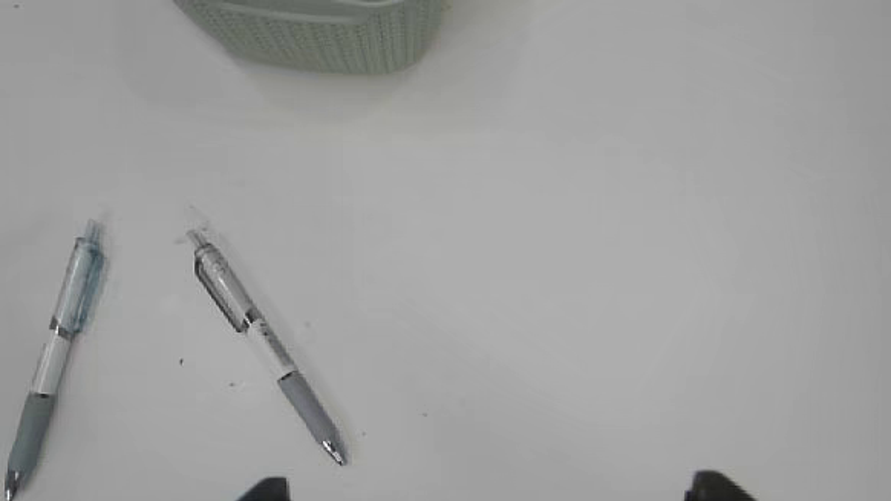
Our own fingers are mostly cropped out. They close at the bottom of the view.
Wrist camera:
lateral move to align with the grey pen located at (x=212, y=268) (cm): 14.0 to the left
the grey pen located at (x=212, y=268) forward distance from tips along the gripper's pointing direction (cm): 28.4
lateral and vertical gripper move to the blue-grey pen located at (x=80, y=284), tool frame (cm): 20.9 to the left, 6.7 down
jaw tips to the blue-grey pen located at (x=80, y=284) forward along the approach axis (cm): 28.3
